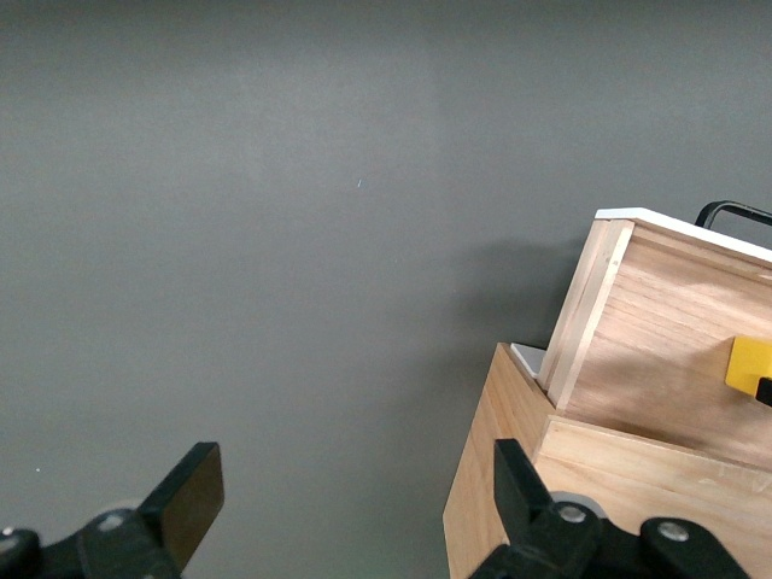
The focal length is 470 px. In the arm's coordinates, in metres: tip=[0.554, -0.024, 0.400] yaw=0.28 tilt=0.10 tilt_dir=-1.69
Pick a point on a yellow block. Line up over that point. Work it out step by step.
Yellow block: at (752, 355)
Where the gripper would land: (394, 285)
Error right in the picture ≈ 0.334 m
Error up in the picture ≈ -0.048 m
Picture right, in the arm's axes = (cos(yaw), sin(yaw)) = (cos(0.28), sin(0.28)) = (0.961, 0.276)
Picture up, in the arm's axes = (-sin(yaw), cos(yaw)) = (-0.276, 0.961)
Move = error right × picture right + error up × picture up = 0.334 × (0.961, 0.276) + (-0.048) × (-0.276, 0.961) = (0.334, 0.046) m
Goal = tip + move = (0.554, -0.024) + (0.334, 0.046) = (0.888, 0.022) m
Distance to move = √(0.334² + 0.046²) = 0.337 m
Already lined up (within 0.02 m)? 0.337 ≥ 0.02, so no
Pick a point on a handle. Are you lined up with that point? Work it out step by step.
Handle: at (736, 208)
Where the gripper would land: (394, 285)
Error right in the picture ≈ 0.302 m
Error up in the picture ≈ 0.086 m
Picture right, in the arm's axes = (cos(yaw), sin(yaw)) = (cos(0.28), sin(0.28)) = (0.961, 0.276)
Picture up, in the arm's axes = (-sin(yaw), cos(yaw)) = (-0.276, 0.961)
Move = error right × picture right + error up × picture up = 0.302 × (0.961, 0.276) + 0.086 × (-0.276, 0.961) = (0.266, 0.166) m
Goal = tip + move = (0.554, -0.024) + (0.266, 0.166) = (0.820, 0.142) m
Distance to move = √(0.266² + 0.166²) = 0.314 m
Lined up (within 0.02 m)? 0.314 ≥ 0.02, so no
